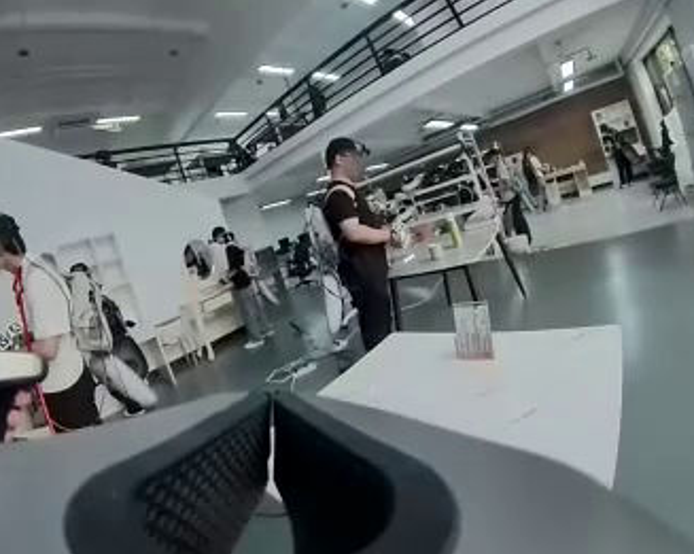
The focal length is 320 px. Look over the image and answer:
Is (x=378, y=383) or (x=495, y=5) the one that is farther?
(x=495, y=5)

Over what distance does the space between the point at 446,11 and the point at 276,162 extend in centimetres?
367.7

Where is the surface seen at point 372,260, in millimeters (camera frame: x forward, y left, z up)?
(1961, -155, 101)

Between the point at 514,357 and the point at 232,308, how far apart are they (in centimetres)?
403.9

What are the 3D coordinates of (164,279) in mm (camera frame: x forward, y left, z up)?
(3662, 2305, -63)

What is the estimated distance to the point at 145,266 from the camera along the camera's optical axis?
3.48 m

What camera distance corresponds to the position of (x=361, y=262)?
1944 millimetres

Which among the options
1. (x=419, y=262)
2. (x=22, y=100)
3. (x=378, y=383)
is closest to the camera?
(x=378, y=383)

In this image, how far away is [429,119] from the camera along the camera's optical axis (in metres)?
5.28

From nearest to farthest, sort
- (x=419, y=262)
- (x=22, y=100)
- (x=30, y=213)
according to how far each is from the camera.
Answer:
(x=419, y=262), (x=30, y=213), (x=22, y=100)

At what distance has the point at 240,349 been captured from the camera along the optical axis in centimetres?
390.3

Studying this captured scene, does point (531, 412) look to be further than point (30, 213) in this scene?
No

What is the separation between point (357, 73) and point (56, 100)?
609.9 centimetres

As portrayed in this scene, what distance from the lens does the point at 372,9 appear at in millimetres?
4974

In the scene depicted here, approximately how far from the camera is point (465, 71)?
11.294ft

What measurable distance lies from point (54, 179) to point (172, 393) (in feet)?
9.43

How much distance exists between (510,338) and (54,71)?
748.3 cm

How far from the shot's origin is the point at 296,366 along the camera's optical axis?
9.597 ft

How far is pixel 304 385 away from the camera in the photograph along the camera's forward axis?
250.3cm

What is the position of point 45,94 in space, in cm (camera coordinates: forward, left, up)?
(395.5, 580.8, 355.9)

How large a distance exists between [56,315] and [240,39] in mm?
6301

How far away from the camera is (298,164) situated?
539.4cm

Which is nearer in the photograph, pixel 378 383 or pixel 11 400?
pixel 11 400
